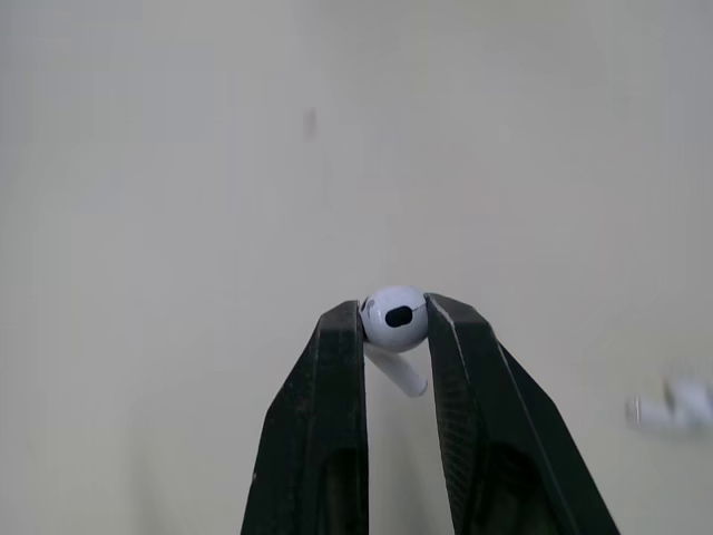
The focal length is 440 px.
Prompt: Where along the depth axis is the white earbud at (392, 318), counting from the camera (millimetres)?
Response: I'd estimate 92 millimetres.

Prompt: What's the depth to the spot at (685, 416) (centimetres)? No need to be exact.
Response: Looks like 14 centimetres.

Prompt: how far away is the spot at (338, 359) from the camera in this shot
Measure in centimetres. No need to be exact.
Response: 7 centimetres, roughly.

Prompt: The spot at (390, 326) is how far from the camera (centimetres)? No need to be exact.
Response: Around 9 centimetres.

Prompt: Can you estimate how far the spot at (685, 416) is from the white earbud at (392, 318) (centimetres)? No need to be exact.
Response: About 12 centimetres.

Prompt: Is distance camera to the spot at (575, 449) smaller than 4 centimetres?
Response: no

